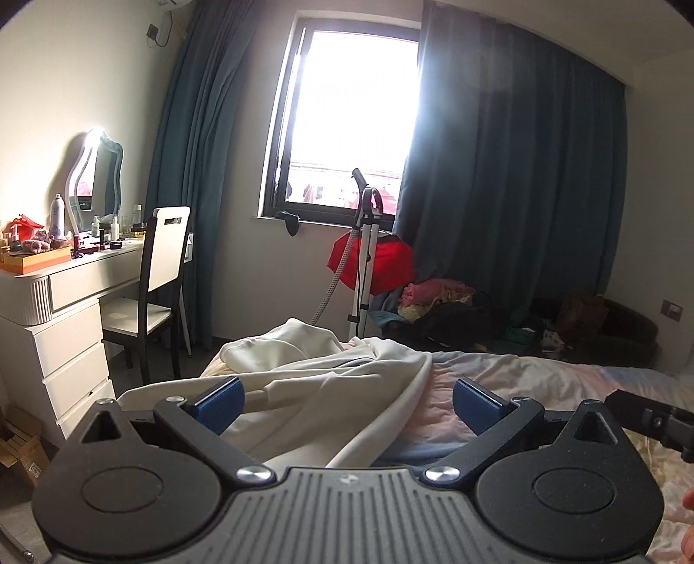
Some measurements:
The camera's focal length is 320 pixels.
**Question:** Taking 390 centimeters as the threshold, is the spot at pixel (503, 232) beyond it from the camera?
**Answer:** no

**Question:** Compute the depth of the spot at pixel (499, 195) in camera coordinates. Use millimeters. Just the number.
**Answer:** 1720

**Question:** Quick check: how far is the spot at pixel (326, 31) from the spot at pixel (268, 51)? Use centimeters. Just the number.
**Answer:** 43.7

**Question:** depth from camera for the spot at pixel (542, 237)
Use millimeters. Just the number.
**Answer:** 1729

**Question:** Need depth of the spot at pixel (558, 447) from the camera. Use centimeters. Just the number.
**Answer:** 6.1

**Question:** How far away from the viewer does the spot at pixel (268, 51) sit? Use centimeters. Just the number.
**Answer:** 172.5

